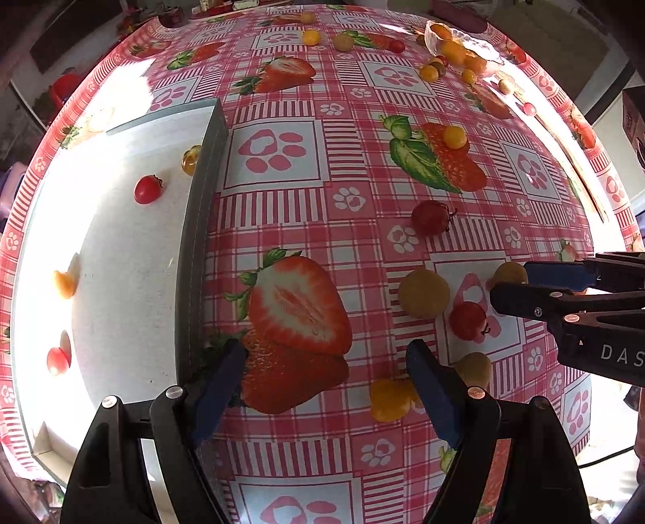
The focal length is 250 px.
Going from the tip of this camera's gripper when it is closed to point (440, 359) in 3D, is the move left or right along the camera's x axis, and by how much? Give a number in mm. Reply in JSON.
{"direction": "right", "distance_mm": 65}

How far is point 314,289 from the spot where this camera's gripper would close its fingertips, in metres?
0.028

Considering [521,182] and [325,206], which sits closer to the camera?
[325,206]

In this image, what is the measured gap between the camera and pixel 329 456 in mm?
107

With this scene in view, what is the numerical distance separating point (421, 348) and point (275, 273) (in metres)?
0.083

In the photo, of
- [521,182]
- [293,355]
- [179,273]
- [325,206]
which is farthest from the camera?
[521,182]

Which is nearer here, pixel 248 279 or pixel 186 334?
pixel 186 334

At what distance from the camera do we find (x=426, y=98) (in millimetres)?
186

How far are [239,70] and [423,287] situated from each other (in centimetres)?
27.7

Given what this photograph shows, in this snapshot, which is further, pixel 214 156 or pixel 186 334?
pixel 214 156

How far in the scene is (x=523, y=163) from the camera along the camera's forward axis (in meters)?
0.173

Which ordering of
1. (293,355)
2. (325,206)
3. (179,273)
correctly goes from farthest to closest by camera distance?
1. (325,206)
2. (293,355)
3. (179,273)

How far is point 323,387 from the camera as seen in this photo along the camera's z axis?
11.8 cm

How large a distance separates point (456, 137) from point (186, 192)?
0.663 feet

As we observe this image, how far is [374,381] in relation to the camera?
0.120m

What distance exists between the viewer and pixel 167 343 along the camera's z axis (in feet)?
0.376

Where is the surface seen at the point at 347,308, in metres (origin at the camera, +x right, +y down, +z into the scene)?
(0.012, 0.018, 0.129)

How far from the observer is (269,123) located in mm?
161

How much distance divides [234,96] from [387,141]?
0.145 metres

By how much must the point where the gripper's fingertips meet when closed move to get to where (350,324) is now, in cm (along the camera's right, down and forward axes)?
(1.3, -0.9, -0.4)

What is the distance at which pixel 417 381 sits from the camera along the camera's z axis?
0.097 m

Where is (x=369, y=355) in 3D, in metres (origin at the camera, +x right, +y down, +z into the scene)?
(0.023, 0.042, 0.123)

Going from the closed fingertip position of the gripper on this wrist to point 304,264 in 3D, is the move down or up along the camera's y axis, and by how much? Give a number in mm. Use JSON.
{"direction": "up", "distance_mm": 41}

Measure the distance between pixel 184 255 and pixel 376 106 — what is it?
189 millimetres

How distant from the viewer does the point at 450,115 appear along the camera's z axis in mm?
180

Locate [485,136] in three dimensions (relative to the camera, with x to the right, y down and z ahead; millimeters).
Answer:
(155, -135, 177)

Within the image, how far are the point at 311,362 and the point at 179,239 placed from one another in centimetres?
10.4
